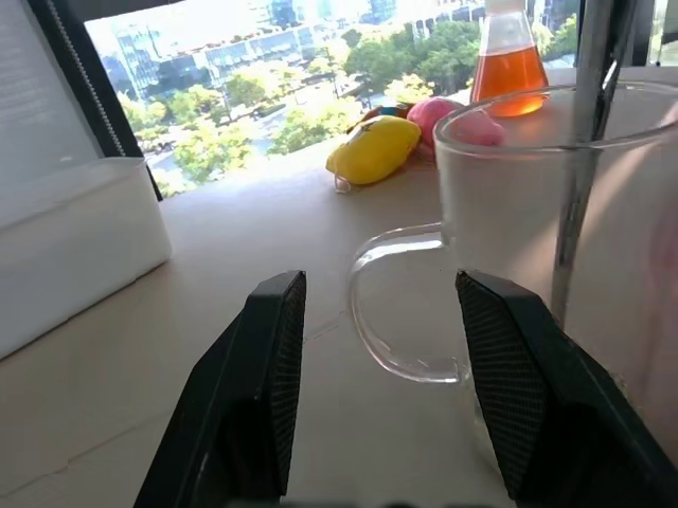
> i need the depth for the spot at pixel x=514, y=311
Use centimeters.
7.3 centimeters
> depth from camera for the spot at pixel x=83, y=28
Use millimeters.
636 millimeters
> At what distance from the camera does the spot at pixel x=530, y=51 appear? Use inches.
17.0 inches
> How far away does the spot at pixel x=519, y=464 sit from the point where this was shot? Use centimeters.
6.9 centimeters
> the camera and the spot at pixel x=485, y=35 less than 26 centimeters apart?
No
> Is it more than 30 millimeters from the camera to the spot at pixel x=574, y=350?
Yes
